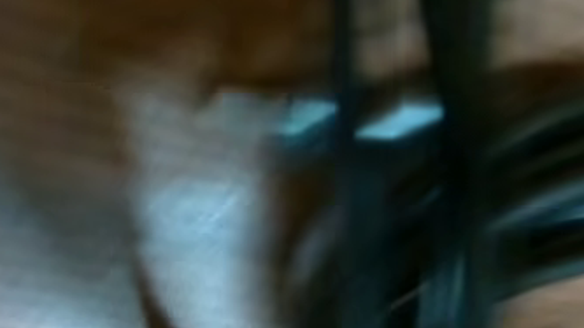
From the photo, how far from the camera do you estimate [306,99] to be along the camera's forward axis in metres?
0.068

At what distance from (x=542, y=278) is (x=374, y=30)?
4.8cm

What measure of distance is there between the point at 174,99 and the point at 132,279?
0.030 metres

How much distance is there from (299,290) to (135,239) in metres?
0.025

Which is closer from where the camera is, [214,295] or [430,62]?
[430,62]

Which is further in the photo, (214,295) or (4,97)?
(214,295)

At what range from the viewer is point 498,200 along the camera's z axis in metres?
0.076

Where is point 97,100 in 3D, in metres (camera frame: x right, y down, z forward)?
(-0.022, -0.007, 0.067)

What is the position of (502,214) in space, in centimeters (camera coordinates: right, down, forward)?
(2.9, 0.7, 7.7)

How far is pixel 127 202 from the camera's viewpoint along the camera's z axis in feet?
0.248

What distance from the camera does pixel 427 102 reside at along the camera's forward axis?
0.227 feet

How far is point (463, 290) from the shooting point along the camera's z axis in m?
0.081

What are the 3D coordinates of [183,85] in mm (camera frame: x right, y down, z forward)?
(-12, -9, 67)

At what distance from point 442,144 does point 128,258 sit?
4.6 centimetres

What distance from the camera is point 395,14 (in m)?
0.063

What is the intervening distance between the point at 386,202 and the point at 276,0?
0.031 meters

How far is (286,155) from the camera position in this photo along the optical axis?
2.87 inches

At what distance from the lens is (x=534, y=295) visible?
9.5 centimetres

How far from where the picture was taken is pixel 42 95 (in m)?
0.066
